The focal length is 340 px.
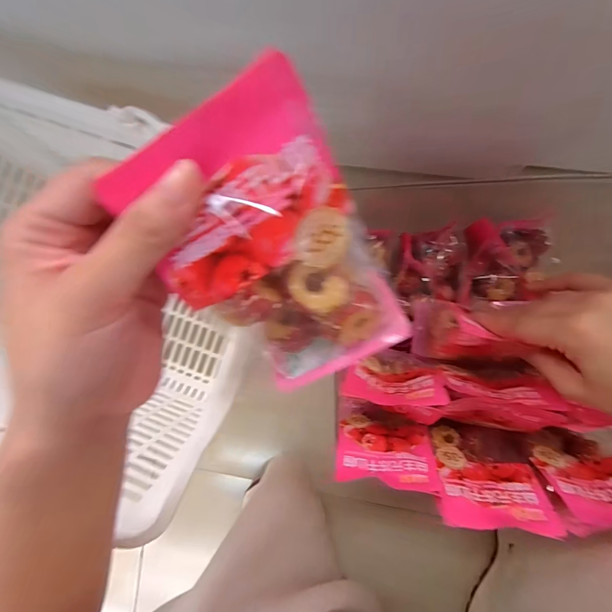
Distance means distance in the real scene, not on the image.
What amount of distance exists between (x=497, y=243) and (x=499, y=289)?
0.165ft

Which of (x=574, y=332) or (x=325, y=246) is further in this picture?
(x=574, y=332)

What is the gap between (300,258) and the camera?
137 mm

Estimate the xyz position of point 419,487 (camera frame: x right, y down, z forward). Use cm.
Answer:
(8.4, 13.5, 25.1)

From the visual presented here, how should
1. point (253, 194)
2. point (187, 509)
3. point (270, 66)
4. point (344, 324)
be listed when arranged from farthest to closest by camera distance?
point (187, 509) > point (344, 324) > point (253, 194) > point (270, 66)

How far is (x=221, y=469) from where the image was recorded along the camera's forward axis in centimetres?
46.2

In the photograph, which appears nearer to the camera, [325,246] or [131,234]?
[131,234]

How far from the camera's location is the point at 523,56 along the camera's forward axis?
430 millimetres

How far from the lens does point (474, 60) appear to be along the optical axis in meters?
0.458

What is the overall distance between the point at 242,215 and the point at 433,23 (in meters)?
0.524

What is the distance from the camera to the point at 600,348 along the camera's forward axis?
190 millimetres

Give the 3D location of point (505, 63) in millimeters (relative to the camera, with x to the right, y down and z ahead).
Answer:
(261, -318, 443)

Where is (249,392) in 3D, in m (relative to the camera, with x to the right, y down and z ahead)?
(-0.083, 0.127, 0.498)

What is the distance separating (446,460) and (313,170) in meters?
0.271

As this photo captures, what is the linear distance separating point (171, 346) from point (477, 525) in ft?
1.350

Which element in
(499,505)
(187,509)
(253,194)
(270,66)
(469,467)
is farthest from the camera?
(187,509)

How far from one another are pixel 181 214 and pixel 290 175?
41mm

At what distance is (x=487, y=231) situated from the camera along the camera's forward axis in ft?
1.234

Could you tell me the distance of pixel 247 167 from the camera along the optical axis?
0.397 feet

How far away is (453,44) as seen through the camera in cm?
46.2

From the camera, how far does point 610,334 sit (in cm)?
18.7

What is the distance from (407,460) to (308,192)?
237mm

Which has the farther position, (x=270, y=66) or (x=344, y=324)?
(x=344, y=324)
